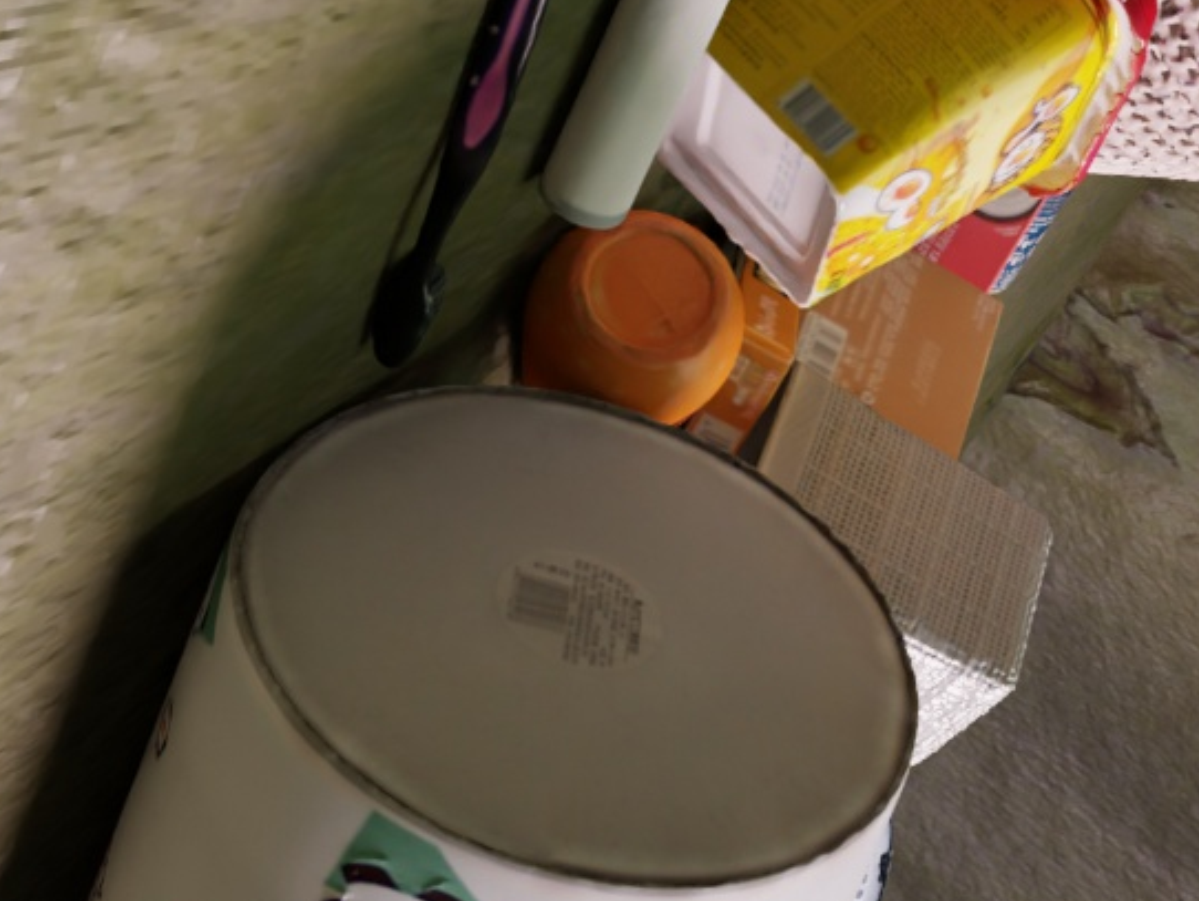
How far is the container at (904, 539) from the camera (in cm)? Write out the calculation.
Opposite edges: (797, 371), (983, 717)
Real size ≈ 13.8 cm
Size in pixels = √((983 − 797)² + (717 − 371)²) = 393 px
Focal length ≈ 2030 px
Distance from the camera = focal length × real size / size in pixels = 2030 × 13.8 / 393 = 71.3 cm
